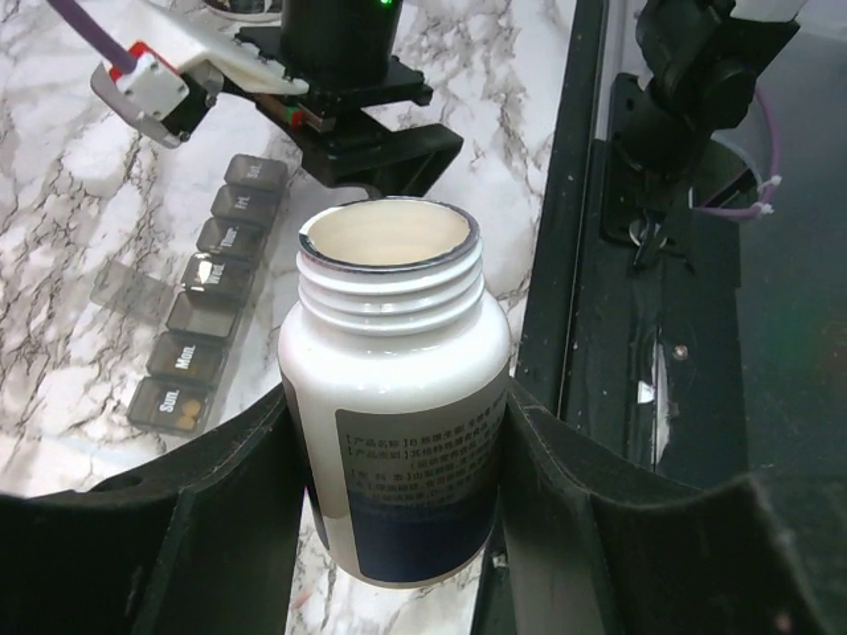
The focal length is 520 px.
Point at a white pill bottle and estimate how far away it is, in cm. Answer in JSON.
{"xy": [395, 331], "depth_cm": 9.0}
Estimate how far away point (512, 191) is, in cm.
41.4
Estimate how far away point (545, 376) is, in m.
0.348
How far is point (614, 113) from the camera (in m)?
0.464
